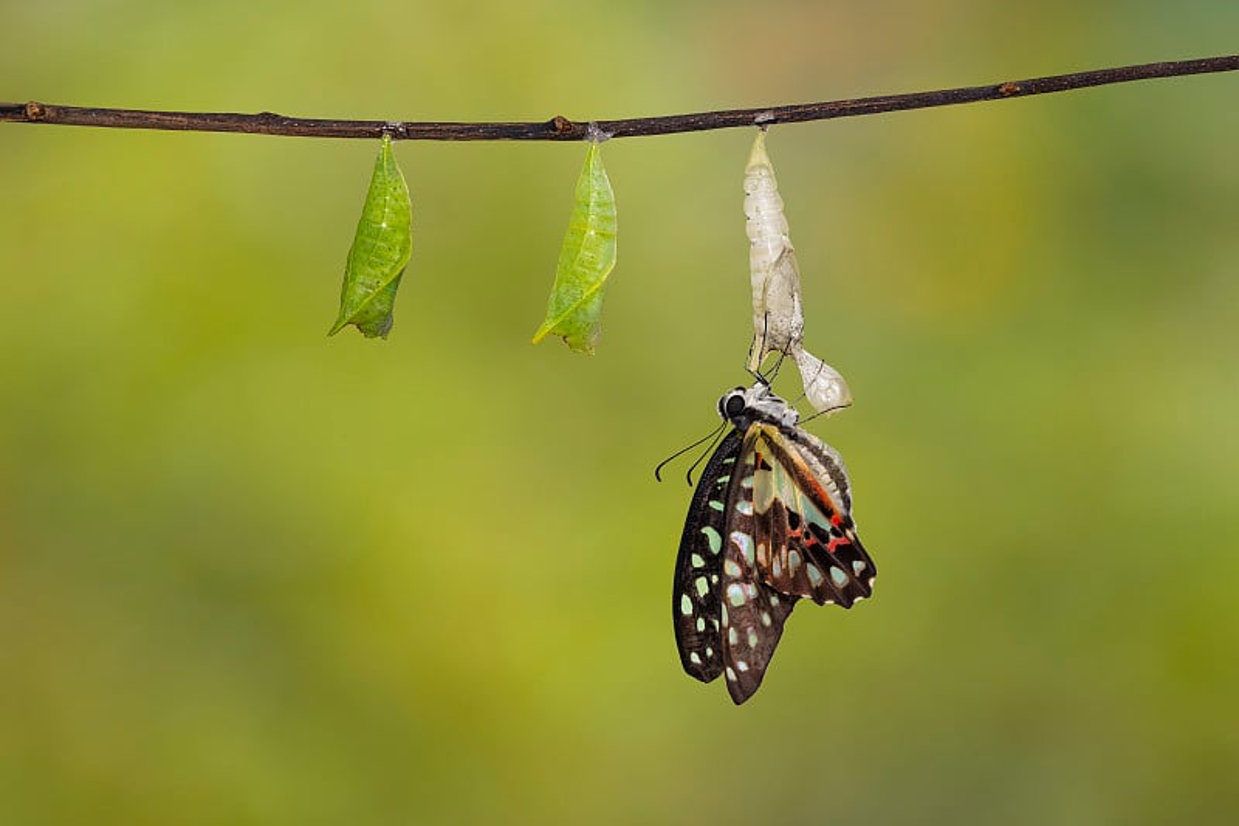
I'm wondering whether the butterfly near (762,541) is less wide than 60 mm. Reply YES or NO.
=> YES
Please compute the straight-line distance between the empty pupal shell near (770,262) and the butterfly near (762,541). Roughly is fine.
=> 41 mm
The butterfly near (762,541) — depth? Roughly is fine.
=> 239 mm
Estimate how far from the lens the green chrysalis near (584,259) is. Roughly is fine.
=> 213 mm
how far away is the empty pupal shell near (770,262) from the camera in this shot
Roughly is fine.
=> 221 mm
